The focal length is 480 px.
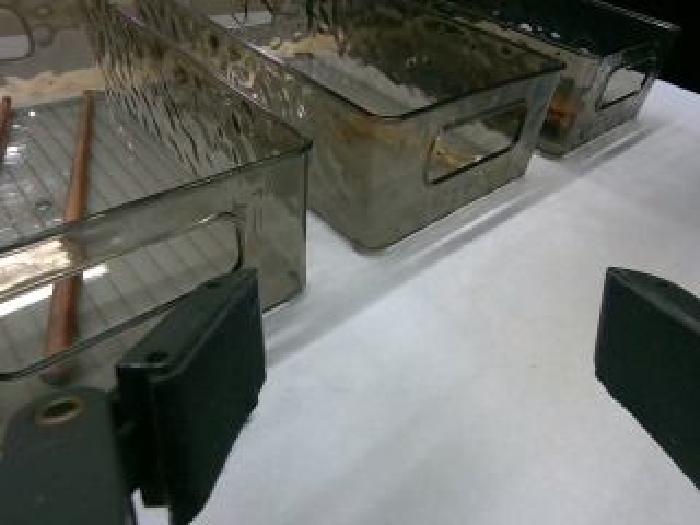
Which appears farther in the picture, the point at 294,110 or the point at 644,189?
the point at 644,189

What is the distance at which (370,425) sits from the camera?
177 mm

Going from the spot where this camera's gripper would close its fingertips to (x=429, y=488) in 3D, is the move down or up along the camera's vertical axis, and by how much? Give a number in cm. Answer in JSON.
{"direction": "down", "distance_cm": 7.0}

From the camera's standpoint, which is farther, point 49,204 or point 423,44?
point 423,44

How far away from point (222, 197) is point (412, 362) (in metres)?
0.10

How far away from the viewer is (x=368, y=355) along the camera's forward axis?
20.1cm

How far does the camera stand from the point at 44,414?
0.213 ft

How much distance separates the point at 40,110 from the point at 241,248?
246 millimetres

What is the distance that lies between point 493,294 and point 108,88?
299mm

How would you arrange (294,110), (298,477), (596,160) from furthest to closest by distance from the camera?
(596,160)
(294,110)
(298,477)

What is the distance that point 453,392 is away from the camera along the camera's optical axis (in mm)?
189

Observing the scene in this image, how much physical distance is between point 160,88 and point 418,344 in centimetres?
19.9

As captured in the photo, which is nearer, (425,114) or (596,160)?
(425,114)

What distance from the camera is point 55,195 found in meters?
0.27

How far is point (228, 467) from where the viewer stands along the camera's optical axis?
6.43 inches

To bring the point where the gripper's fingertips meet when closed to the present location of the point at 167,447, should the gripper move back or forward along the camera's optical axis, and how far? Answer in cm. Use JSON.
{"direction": "back", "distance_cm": 4.5}

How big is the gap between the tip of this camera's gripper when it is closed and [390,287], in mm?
120

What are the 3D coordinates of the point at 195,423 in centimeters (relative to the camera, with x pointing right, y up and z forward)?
(-2.2, -2.3, 7.0)

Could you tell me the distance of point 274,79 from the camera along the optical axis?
243 millimetres

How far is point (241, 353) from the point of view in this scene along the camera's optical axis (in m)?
0.09

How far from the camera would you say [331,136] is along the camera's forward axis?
8.89 inches

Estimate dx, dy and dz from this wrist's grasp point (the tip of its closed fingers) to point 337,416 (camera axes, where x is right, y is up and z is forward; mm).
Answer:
(-24, -50, 67)

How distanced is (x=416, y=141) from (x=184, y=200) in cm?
10.8

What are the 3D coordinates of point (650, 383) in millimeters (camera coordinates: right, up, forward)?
(53, -21, 78)

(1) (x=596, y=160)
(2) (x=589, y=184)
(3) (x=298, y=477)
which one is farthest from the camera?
(1) (x=596, y=160)

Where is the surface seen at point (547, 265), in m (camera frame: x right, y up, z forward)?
(0.108, -0.002, 0.251)

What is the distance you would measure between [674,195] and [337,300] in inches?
10.29
